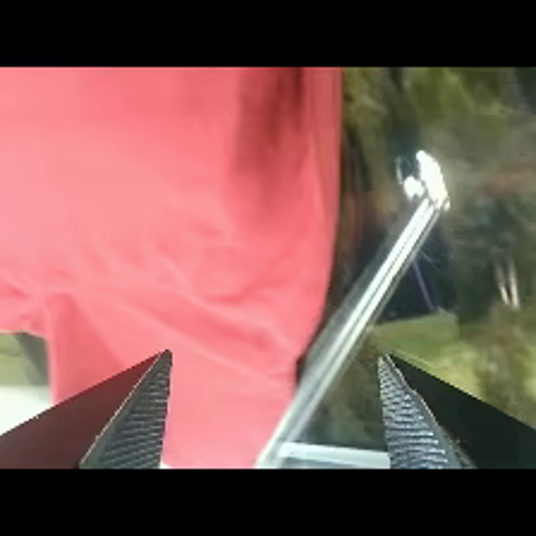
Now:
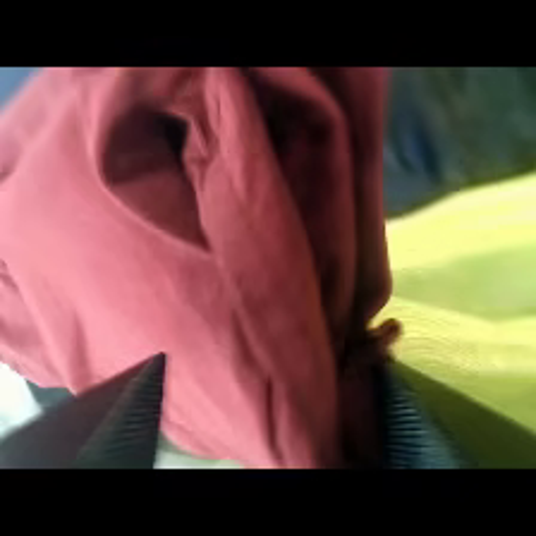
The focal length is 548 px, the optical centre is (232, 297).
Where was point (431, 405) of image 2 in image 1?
on the gripper
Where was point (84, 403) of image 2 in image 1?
on the gripper
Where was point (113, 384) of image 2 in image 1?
on the gripper
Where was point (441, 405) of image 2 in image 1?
on the gripper
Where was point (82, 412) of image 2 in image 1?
on the gripper
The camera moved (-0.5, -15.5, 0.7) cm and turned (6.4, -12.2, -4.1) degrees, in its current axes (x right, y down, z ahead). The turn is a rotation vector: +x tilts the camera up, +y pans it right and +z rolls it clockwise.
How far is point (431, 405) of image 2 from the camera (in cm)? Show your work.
Same point in image 1: it moves with the camera, so can't triangulate
Estimated depth ≈ 13.3 cm
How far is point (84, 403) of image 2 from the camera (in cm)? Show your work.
Same point in image 1: it moves with the camera, so can't triangulate
Estimated depth ≈ 13.3 cm
